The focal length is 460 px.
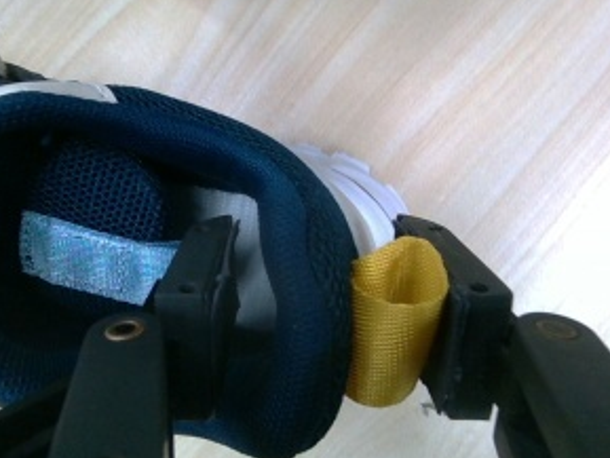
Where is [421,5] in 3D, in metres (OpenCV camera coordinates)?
(0.043, -0.084, 0.174)

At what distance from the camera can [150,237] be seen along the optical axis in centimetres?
10.9

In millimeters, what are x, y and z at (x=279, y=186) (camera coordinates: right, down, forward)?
(-5, -7, 80)

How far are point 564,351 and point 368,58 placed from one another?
0.442 feet

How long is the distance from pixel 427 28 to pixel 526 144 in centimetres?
5.8

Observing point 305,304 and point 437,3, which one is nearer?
point 305,304

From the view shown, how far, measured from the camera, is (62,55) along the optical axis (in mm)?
165

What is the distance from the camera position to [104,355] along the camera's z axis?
61mm

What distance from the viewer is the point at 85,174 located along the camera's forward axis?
0.112 m

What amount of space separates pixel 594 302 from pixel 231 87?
162 millimetres

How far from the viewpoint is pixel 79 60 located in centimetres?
16.6

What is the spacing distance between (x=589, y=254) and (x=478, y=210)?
0.152 feet

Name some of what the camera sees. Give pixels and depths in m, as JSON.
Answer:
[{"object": "navy sneaker", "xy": [85, 233], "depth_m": 0.117}]

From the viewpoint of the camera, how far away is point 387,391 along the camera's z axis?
0.081 m

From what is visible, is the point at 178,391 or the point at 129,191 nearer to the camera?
the point at 178,391

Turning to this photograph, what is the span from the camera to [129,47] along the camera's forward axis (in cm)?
16.7

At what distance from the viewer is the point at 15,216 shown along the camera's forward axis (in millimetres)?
114

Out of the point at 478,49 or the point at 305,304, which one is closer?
the point at 305,304
